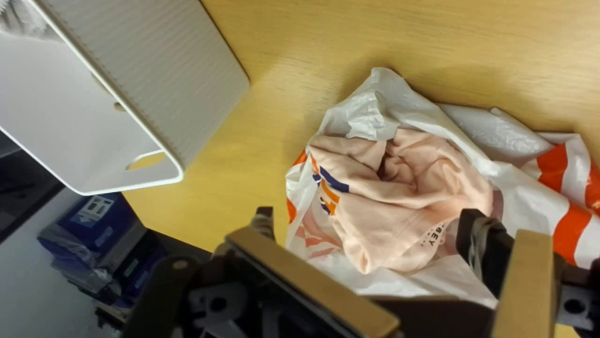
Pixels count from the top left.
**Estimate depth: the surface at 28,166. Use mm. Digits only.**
3860

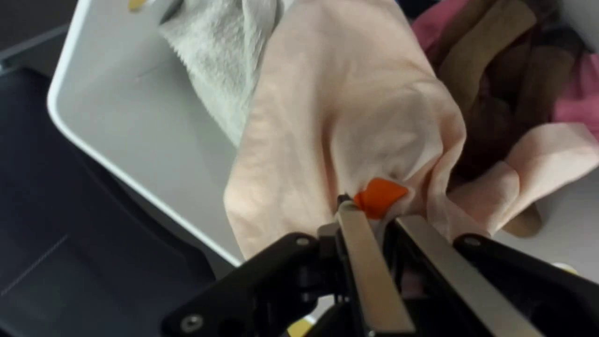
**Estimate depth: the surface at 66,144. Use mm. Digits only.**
587

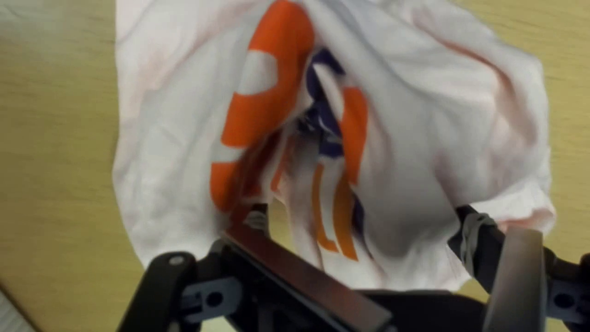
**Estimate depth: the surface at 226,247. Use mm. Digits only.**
114

